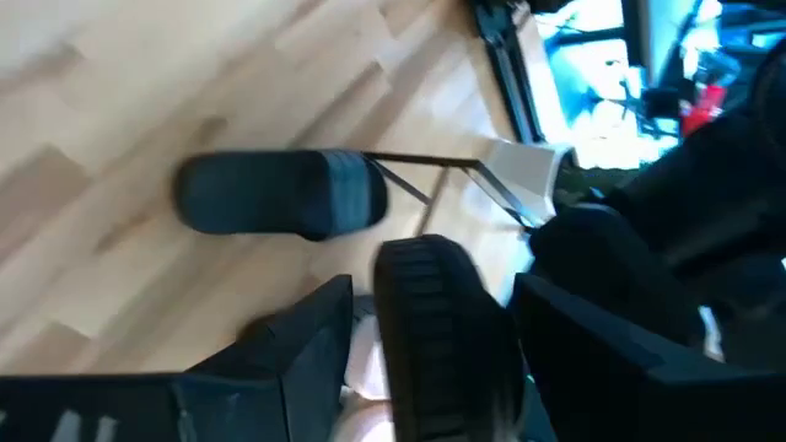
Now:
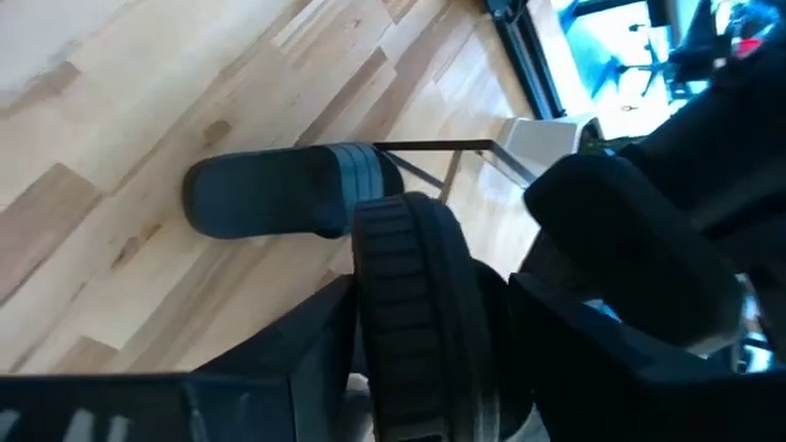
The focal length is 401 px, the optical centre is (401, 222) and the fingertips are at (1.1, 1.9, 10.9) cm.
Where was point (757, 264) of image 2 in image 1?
[717, 299]
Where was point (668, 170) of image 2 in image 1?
[644, 213]
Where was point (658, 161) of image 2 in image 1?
[636, 205]
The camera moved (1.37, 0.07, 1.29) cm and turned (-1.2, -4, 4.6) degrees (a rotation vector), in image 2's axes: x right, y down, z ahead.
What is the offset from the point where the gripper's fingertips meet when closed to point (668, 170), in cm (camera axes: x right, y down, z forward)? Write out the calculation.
In image 1: (644, 213)
Lens distortion: small, but there's too little parallax to triangulate reliably
Estimated depth: about 15.9 cm
Right of the camera = (x - centre x) * depth / focal length = (668 - 401) * 15.9 / 401 = 10.6 cm
Down from the camera = (y - centre y) * depth / focal length = (170 - 222) * 15.9 / 401 = -2.1 cm
Offset = (right, down, depth) - fingertips = (10.6, -2.1, 15.9) - (1.1, 1.9, 10.9) = (9.5, -4.0, 5.0) cm
Between the fingers? no
